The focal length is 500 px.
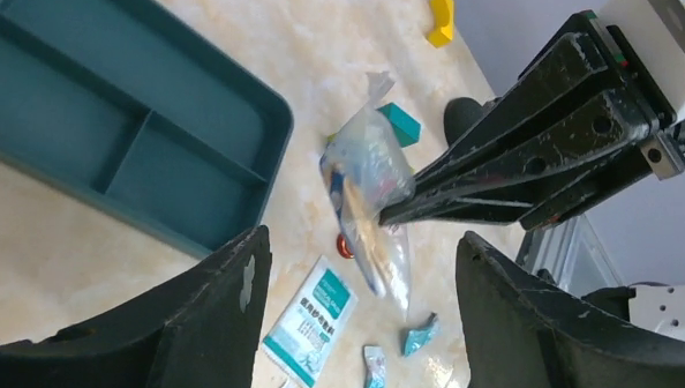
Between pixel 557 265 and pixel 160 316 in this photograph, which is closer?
pixel 160 316

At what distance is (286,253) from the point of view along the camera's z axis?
432 millimetres

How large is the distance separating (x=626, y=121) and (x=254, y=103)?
316mm

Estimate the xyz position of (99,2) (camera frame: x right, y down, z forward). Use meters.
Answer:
(-0.178, -0.140, 0.366)

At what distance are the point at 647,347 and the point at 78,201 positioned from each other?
0.339 m

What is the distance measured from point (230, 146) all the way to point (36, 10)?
162 millimetres

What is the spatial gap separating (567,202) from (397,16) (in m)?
0.459

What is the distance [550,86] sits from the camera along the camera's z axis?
0.686 ft

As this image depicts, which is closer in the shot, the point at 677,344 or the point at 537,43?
the point at 677,344

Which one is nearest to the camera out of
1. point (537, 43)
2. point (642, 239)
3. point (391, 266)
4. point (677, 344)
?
point (677, 344)

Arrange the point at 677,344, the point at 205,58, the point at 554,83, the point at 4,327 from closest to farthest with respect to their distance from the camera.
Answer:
the point at 677,344 → the point at 554,83 → the point at 4,327 → the point at 205,58

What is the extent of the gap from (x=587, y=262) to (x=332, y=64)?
606mm

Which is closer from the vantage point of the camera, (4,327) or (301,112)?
(4,327)

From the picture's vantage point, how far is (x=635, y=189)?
0.818 meters

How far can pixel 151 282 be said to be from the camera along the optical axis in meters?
0.350

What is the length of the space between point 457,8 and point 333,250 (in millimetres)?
502

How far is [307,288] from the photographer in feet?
1.432

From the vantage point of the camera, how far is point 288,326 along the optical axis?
0.414 meters

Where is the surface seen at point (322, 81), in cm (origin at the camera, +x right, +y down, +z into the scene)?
(-2.0, -11.6, 51.0)

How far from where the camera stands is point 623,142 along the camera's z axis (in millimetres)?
189

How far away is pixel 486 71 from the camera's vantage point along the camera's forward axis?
2.680 feet

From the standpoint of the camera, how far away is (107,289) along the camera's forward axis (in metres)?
0.329

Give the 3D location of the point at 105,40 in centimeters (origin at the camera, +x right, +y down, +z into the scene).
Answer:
(-17.2, -11.1, 36.2)
